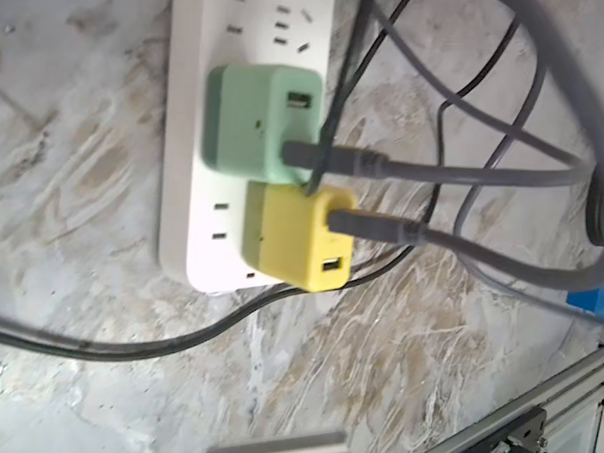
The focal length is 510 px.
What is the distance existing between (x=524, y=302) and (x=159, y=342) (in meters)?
0.402

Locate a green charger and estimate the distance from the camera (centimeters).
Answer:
(257,125), 18.7 centimeters

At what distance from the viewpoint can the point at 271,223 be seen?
0.221 m

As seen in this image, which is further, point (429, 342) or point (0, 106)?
point (429, 342)

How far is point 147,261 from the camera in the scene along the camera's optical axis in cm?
23.9

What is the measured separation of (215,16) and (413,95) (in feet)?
0.586

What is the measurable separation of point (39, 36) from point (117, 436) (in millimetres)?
175

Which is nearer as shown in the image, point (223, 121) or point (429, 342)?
point (223, 121)

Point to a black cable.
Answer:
[26,338]

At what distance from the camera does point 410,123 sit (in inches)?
13.82

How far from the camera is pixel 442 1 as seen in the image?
0.350 m

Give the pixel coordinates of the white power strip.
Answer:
(246, 7)

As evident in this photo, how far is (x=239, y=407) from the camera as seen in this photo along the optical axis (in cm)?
29.5

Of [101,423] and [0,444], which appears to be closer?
[0,444]

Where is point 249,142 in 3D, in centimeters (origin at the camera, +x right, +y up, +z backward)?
(-2.1, 3.0, -19.0)

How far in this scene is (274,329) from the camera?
301 mm

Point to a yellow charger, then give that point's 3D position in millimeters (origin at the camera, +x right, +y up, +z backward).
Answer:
[295,235], at (-3, -3, -210)

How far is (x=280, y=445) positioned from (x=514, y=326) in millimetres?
483

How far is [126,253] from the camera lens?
0.756ft

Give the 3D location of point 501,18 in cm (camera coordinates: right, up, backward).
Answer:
(15.3, 15.1, -40.1)

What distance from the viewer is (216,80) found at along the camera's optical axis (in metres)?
0.206
